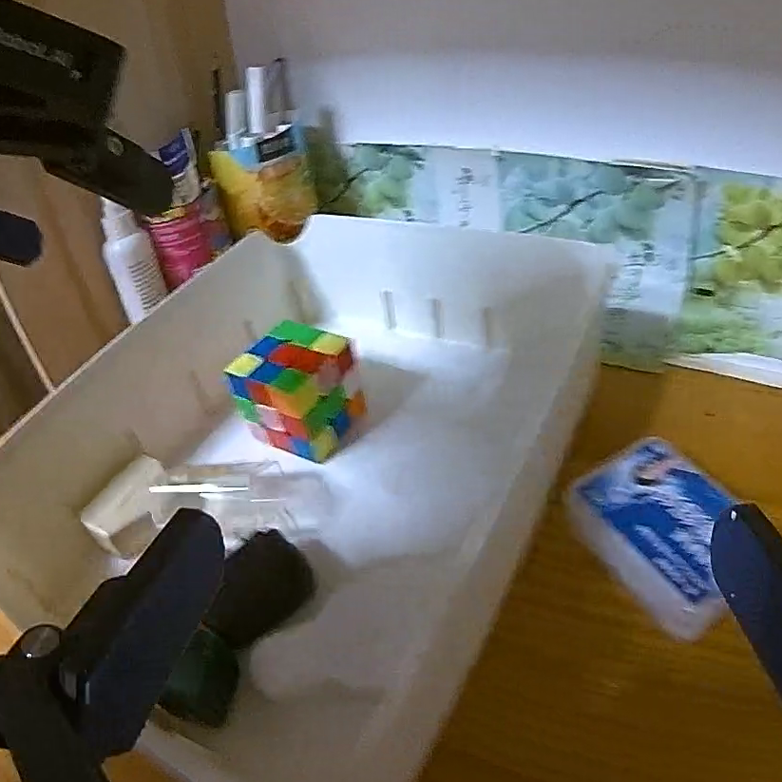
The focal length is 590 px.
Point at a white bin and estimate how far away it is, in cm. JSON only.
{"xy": [473, 333], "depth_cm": 39.1}
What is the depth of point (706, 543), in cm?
22.1
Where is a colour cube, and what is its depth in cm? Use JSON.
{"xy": [295, 384], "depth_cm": 29.5}
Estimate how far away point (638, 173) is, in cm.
39.6
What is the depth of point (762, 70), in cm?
32.0
